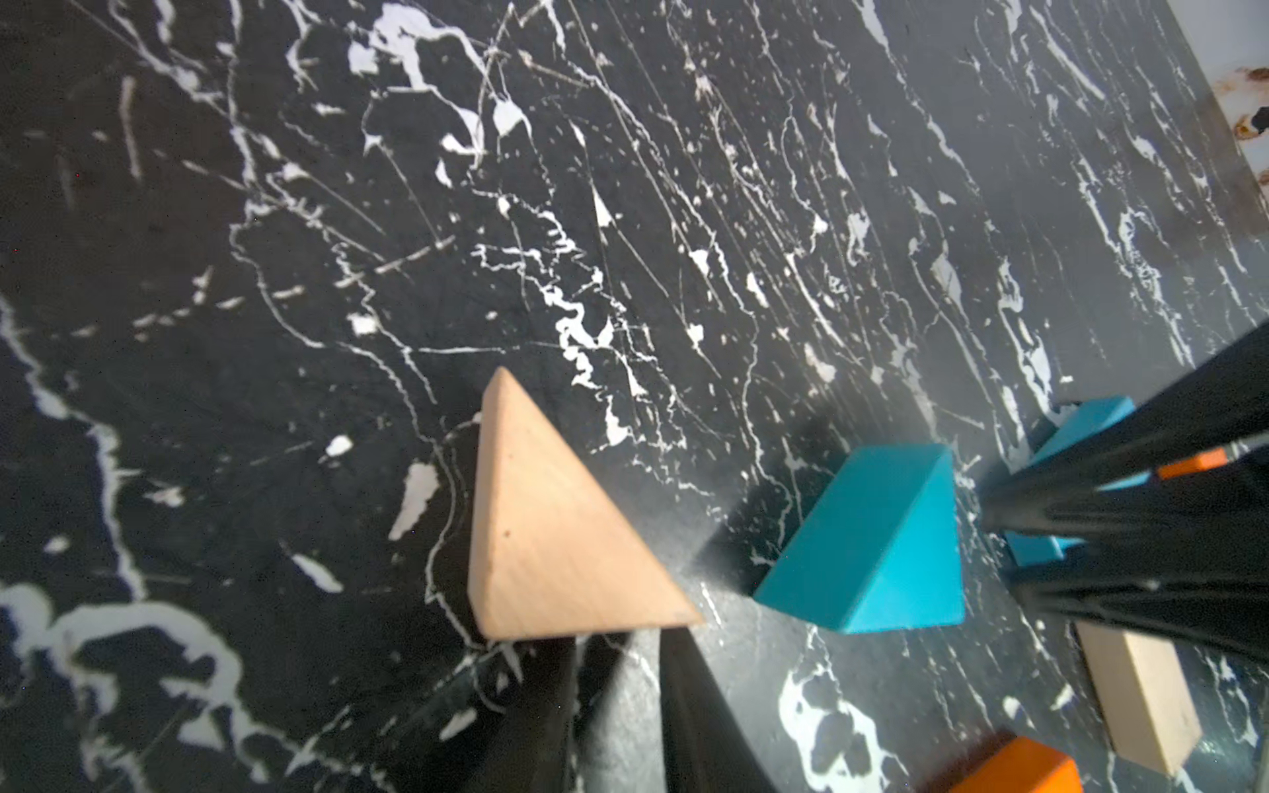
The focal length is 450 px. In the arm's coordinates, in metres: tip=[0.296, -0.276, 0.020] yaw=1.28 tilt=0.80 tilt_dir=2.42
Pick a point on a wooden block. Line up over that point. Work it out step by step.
Wooden block: at (1134, 665)
Spot straight below the gripper: (607, 626)
Error right in the picture ≈ 0.192 m
Error up in the picture ≈ -0.027 m
Picture right, in the arm's axes = (cos(yaw), sin(yaw)) = (cos(1.28), sin(1.28)) = (0.287, 0.958)
Picture up, in the arm's axes = (-sin(yaw), cos(yaw)) = (-0.958, 0.287)
Move = error right × picture right + error up × picture up = 0.192 × (0.287, 0.958) + (-0.027) × (-0.958, 0.287) = (0.081, 0.176) m
Target = tip + move = (0.296, -0.276) + (0.081, 0.176) = (0.377, -0.100) m
Distance to move = √(0.081² + 0.176²) = 0.194 m
Lined up to begin with (within 0.02 m)? 0.194 ≥ 0.02, so no
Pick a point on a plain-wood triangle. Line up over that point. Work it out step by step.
Plain-wood triangle: at (566, 573)
Spot straight below the gripper: (607, 626)
Error right in the picture ≈ -0.019 m
Error up in the picture ≈ 0.015 m
Picture right, in the arm's axes = (cos(yaw), sin(yaw)) = (cos(1.28), sin(1.28)) = (0.287, 0.958)
Picture up, in the arm's axes = (-sin(yaw), cos(yaw)) = (-0.958, 0.287)
Move = error right × picture right + error up × picture up = -0.019 × (0.287, 0.958) + 0.015 × (-0.958, 0.287) = (-0.020, -0.014) m
Target = tip + move = (0.296, -0.276) + (-0.020, -0.014) = (0.276, -0.290) m
Distance to move = √((-0.020)² + (-0.014)²) = 0.024 m
Lined up to begin with (within 0.02 m)? 0.024 ≥ 0.02, so no
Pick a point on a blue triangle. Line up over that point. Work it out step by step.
Blue triangle: at (866, 571)
Spot straight below the gripper: (607, 626)
Error right in the picture ≈ 0.051 m
Error up in the picture ≈ 0.012 m
Picture right, in the arm's axes = (cos(yaw), sin(yaw)) = (cos(1.28), sin(1.28)) = (0.287, 0.958)
Picture up, in the arm's axes = (-sin(yaw), cos(yaw)) = (-0.958, 0.287)
Move = error right × picture right + error up × picture up = 0.051 × (0.287, 0.958) + 0.012 × (-0.958, 0.287) = (0.003, 0.052) m
Target = tip + move = (0.296, -0.276) + (0.003, 0.052) = (0.299, -0.224) m
Distance to move = √(0.003² + 0.052²) = 0.052 m
Lined up to begin with (within 0.02 m)? 0.052 ≥ 0.02, so no
